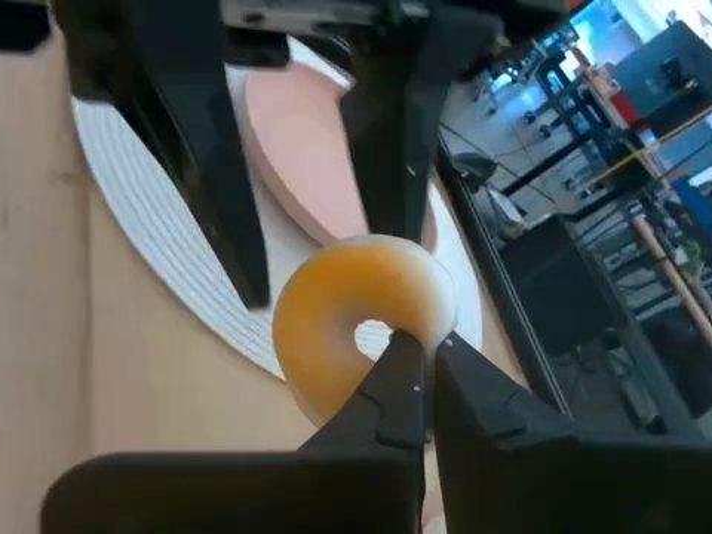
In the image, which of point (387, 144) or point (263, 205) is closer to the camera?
point (387, 144)

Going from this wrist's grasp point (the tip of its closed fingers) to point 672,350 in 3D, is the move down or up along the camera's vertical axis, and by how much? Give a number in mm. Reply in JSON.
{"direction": "down", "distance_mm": 383}

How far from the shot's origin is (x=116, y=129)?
0.256 meters

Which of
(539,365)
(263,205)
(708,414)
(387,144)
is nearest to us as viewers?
(387,144)

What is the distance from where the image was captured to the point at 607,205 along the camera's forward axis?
2640mm

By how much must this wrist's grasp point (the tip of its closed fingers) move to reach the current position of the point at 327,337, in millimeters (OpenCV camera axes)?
(-22, -3, 3)

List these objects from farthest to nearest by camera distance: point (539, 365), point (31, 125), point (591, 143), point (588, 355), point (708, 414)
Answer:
point (591, 143) > point (588, 355) > point (708, 414) > point (539, 365) > point (31, 125)

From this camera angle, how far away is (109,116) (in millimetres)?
257

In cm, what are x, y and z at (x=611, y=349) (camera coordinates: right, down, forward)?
(131.6, 42.3, 241.6)

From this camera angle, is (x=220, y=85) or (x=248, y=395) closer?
(x=220, y=85)

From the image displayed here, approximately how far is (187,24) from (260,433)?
17.8cm

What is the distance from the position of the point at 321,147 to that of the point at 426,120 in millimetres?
245

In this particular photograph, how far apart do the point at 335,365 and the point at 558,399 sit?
40.3cm

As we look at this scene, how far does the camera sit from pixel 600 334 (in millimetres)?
2059

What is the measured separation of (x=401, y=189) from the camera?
0.143 m

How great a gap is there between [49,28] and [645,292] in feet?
8.829

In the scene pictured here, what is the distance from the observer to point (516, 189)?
126.47 inches

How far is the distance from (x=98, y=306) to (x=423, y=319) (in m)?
0.159

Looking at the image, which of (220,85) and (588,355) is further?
(588,355)

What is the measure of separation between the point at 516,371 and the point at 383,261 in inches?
15.43

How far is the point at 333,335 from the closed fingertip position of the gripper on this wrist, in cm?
2.1

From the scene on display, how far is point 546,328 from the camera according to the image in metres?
2.154

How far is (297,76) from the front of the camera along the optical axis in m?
0.372

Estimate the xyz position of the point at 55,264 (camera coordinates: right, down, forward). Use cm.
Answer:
(-12.2, -0.1, 20.2)

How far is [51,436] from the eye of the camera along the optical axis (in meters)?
0.170

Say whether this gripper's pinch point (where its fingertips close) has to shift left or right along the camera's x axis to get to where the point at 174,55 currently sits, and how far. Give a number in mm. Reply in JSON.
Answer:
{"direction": "left", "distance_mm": 54}

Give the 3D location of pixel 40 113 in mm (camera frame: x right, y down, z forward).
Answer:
(-149, -73, 234)
